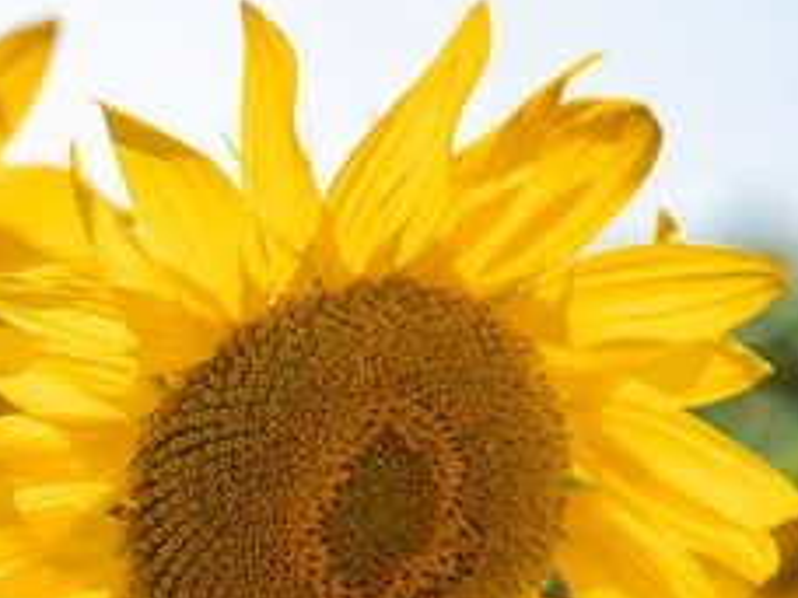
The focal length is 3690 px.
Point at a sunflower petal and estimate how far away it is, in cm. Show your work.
Pixel: (274, 148)
Endpoints: (257, 8), (288, 285)
Size in pixels = sqrt((288 - 257)^2 + (285 - 8)^2) = 279 px
Real size: about 5.9 cm
Depth = focal length * real size / size in pixels = 3690 * 5.9 / 279 = 78.0 cm
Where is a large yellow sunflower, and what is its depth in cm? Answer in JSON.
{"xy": [334, 519], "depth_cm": 83.3}
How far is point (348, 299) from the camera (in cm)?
81.7
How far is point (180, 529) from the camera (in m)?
0.83
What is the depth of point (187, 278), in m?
0.80
